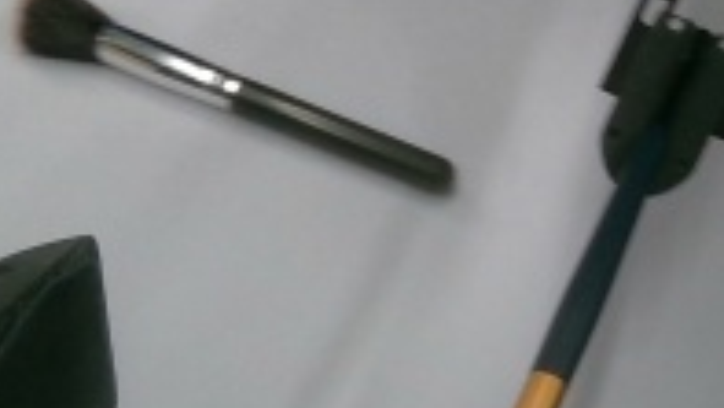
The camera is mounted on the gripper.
Is it the spot at pixel <42, 159> or the spot at pixel <626, 174> that's closer to the camera?
Pretty sure it's the spot at pixel <626, 174>.
So how far away from us is the spot at pixel <413, 211> in this picture?
Approximately 248 mm.
how about the spot at pixel <211, 185>, is it farther than 100 mm from the camera
Yes
Along the viewing direction, how far away is the spot at pixel <60, 90>?
I'd say 258 mm.
